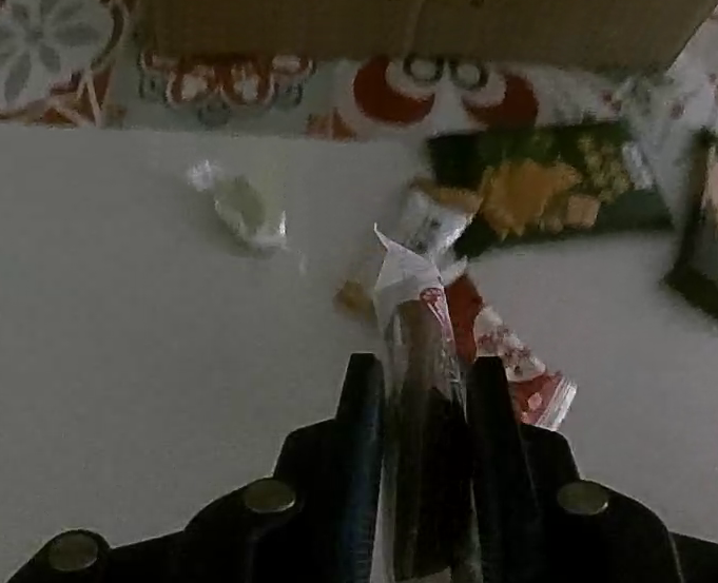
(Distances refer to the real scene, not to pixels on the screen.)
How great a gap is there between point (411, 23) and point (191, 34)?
0.08 m

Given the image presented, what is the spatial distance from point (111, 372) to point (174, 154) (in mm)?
82

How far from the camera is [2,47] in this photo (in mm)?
237

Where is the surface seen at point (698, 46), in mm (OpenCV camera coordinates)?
(170, -121, 277)

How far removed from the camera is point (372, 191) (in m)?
0.23

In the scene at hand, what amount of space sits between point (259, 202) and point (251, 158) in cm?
2.6

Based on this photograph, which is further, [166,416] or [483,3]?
[483,3]

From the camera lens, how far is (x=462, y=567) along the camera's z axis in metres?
0.09

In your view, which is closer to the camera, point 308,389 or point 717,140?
point 308,389

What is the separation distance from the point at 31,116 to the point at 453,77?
0.17 m

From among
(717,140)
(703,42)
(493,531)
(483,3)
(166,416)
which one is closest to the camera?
(493,531)

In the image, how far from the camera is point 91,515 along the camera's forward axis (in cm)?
17.7

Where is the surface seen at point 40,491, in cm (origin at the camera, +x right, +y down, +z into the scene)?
(-9.9, 6.4, 17.7)

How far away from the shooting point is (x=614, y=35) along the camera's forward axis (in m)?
0.24

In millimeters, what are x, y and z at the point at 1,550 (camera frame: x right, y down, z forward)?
(-112, 83, 168)

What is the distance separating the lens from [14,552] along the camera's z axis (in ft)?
0.55

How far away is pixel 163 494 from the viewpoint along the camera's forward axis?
0.598ft

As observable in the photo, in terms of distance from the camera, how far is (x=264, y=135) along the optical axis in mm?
232

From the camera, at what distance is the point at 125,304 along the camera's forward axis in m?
0.20

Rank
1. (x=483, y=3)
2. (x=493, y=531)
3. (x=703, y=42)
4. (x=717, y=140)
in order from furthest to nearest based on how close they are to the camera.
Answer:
(x=703, y=42) → (x=717, y=140) → (x=483, y=3) → (x=493, y=531)

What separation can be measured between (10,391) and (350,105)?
0.528 ft

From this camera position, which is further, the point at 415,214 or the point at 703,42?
the point at 703,42

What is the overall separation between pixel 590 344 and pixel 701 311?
2.00 inches
